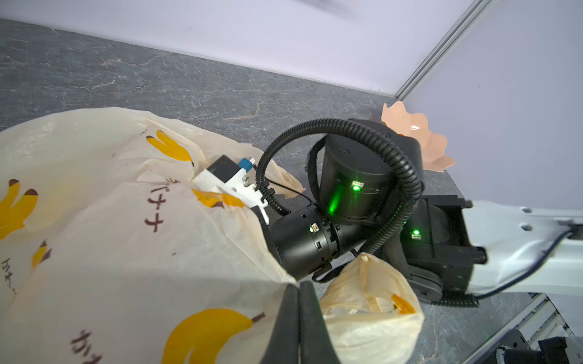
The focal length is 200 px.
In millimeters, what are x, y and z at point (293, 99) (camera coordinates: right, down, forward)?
(-2, -208, 569)

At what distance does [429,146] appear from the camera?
66.0cm

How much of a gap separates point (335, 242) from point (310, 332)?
0.407ft

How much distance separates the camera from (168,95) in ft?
1.374

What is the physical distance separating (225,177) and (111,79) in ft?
1.224

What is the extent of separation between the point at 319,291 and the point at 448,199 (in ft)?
0.757

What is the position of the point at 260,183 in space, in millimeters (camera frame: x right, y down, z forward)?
(-32, 4, 194)

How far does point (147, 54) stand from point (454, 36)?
2.980ft

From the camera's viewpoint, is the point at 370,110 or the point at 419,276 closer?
the point at 419,276

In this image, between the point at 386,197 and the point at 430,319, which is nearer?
the point at 386,197

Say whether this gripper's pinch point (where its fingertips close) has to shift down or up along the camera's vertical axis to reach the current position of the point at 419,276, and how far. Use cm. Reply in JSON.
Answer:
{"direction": "down", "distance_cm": 2.4}

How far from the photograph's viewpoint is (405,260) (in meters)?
0.171

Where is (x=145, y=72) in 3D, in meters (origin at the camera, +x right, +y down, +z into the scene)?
(-0.309, -0.208, 0.425)

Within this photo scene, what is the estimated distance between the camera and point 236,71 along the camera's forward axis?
0.537 m

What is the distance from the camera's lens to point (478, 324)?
16.47 inches

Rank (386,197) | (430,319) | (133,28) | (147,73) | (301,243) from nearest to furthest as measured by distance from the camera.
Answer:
(386,197), (301,243), (430,319), (147,73), (133,28)

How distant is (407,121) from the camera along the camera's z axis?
67.8cm

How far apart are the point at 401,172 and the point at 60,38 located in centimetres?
62.8

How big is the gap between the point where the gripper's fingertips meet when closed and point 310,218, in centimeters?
9.8

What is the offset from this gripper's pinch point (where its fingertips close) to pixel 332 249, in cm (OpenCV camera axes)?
(3.5, 0.8, 9.1)

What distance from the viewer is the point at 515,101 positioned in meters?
0.577

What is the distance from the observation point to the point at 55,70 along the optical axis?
354mm

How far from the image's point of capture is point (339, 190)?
15.1 centimetres

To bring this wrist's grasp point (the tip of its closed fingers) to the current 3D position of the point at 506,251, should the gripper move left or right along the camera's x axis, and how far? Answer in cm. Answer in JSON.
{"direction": "right", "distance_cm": 15.8}

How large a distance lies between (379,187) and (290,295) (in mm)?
92

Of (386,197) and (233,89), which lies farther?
(233,89)

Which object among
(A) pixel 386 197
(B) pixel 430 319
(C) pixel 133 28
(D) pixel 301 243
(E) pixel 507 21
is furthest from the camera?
(E) pixel 507 21
